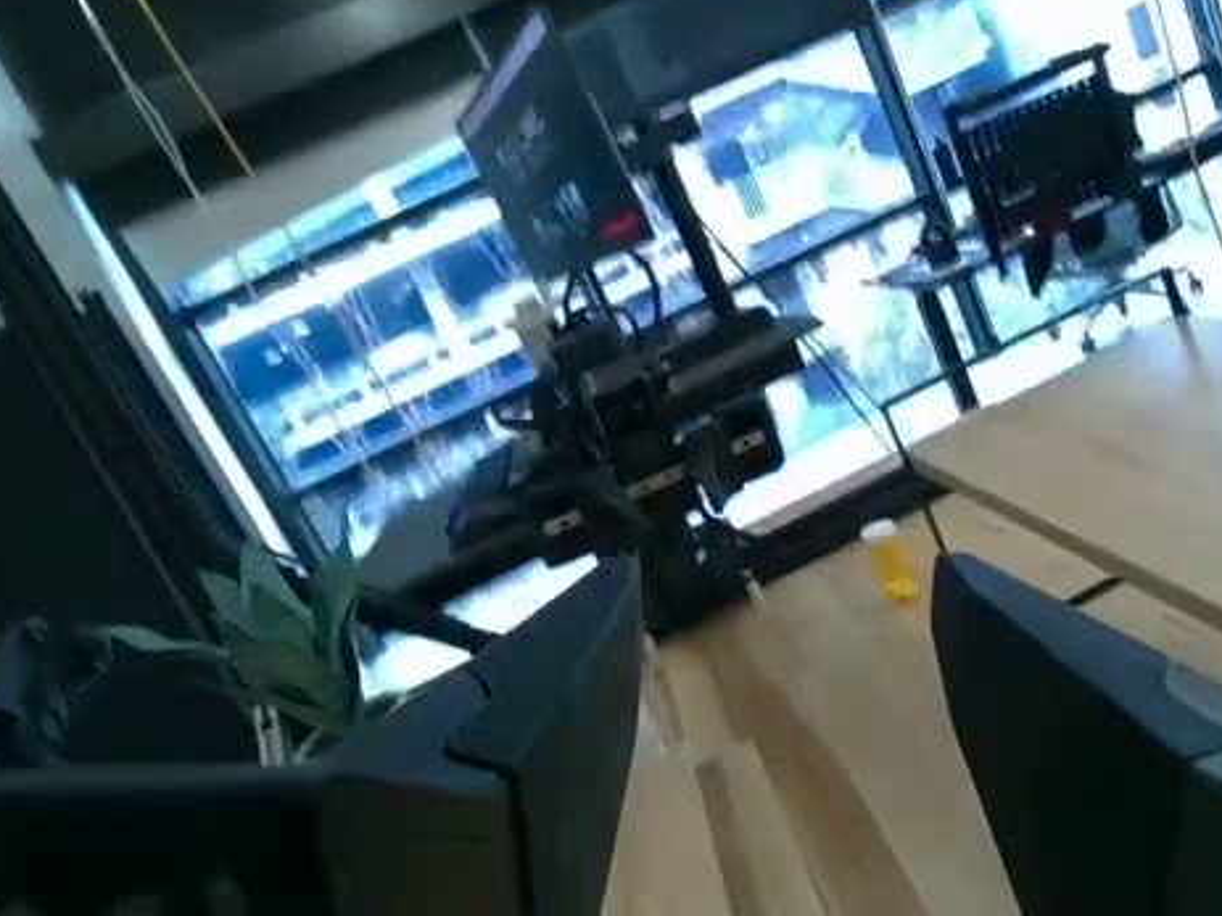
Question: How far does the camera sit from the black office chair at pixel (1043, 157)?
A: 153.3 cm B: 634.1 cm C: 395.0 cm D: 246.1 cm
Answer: D

